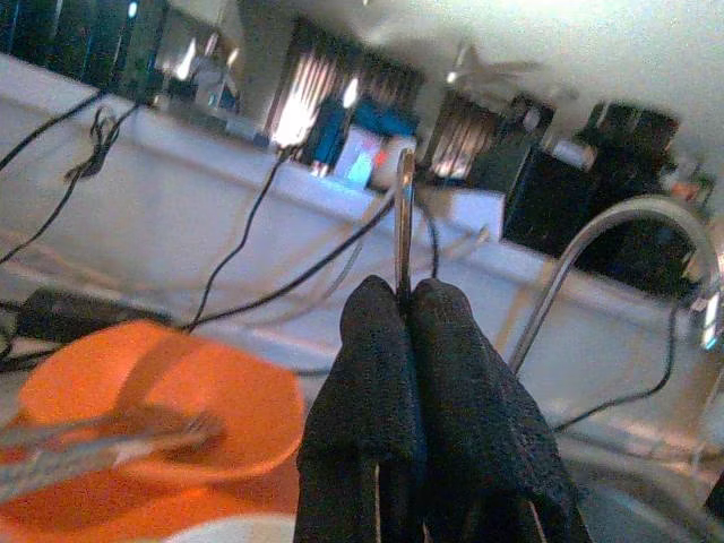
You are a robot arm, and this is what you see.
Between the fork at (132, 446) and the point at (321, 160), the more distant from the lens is the point at (321, 160).
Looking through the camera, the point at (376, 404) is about 2.4 in away.
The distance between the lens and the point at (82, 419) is 11.1 in.
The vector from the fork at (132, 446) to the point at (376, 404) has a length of 9.5 in.
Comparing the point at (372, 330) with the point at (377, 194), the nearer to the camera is the point at (372, 330).
